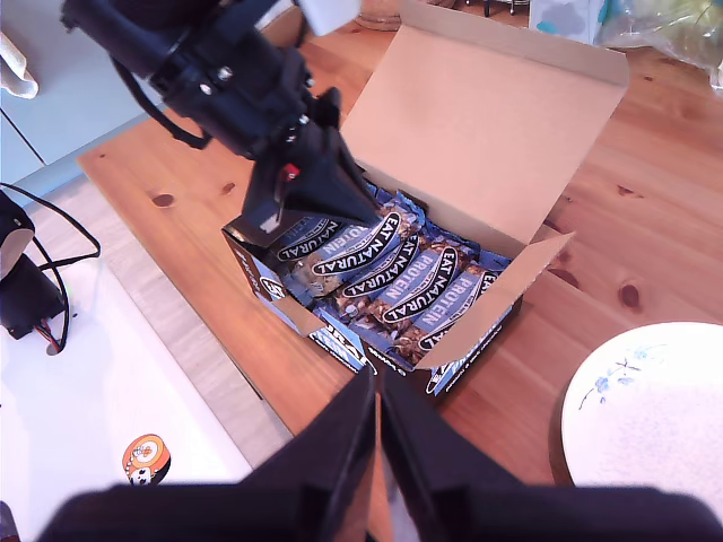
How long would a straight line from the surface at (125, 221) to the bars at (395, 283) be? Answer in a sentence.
That's roughly 39.0 cm.
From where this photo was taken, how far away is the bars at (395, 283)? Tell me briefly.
Looks like 43.1 cm.
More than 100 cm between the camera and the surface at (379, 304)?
No
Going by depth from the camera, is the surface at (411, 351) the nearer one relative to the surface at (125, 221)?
Yes
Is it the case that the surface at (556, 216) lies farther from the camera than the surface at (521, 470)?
Yes
